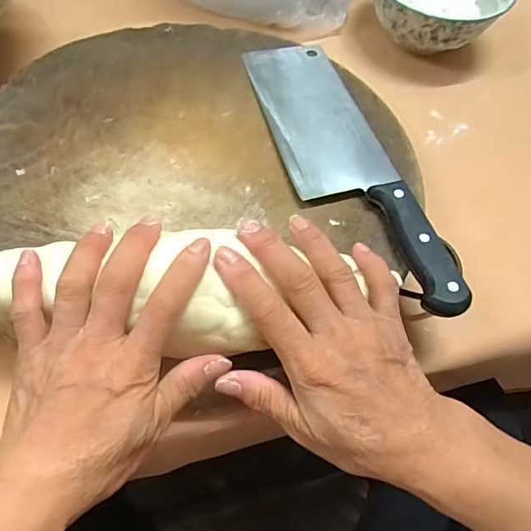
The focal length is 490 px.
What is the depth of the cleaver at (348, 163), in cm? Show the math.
Endpoints: (263, 50), (433, 316)
Actual span ≈ 24.6 cm
Apparent span = sqrt((433 - 263)^2 + (316 - 50)^2) = 316 px
Distance from the camera = focal length * actual span / apparent span = 490 * 24.6 / 316 = 38.1 cm
